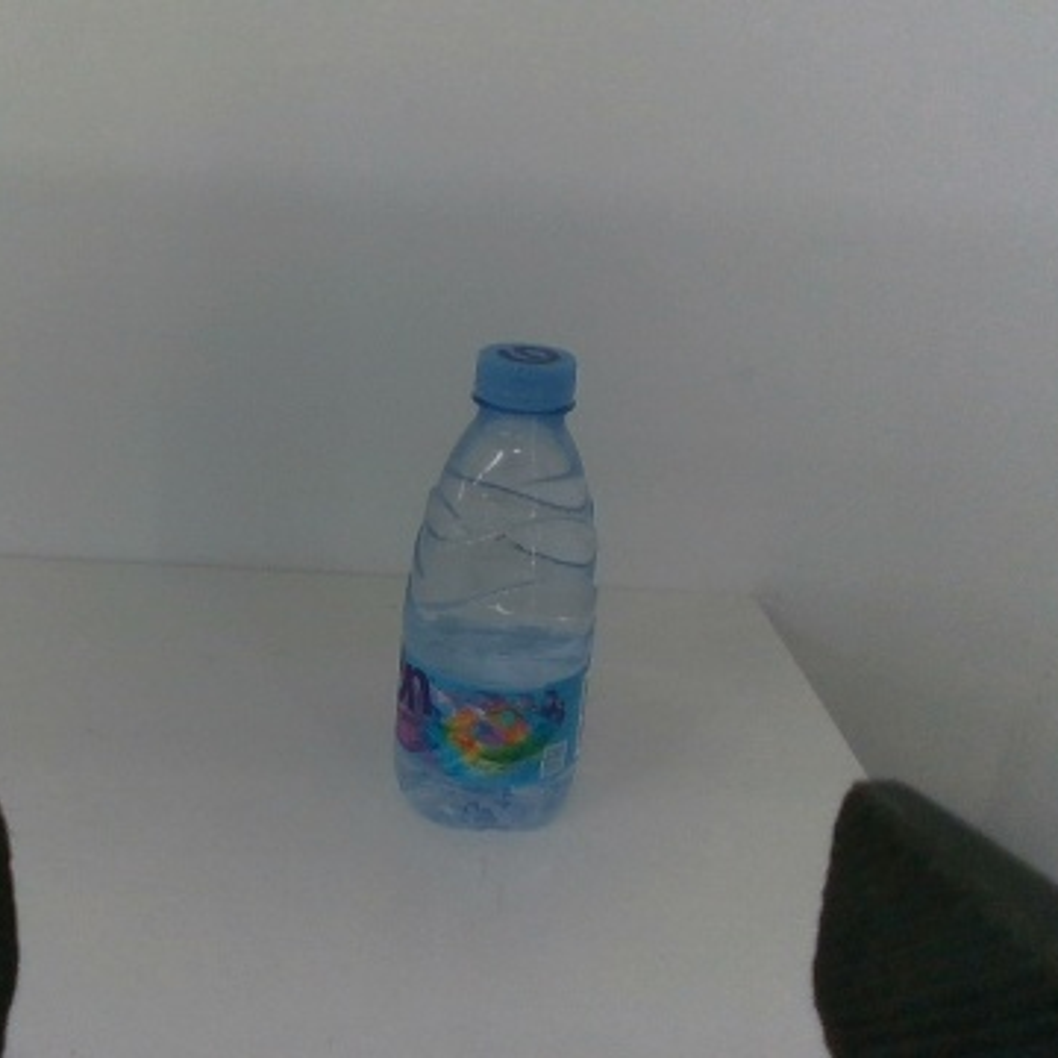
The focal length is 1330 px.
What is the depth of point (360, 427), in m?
0.635
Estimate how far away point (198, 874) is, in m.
0.448
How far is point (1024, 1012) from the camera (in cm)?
8.7
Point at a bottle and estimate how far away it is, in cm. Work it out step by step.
Location: (504, 592)
Endpoints: (482, 828), (521, 345)
Size in the image = √((521 − 482)² + (828 − 345)²) = 485 px
True size ≈ 16.7 cm
Depth = focal length × true size / size in the image = 1330 × 16.7 / 485 = 45.8 cm
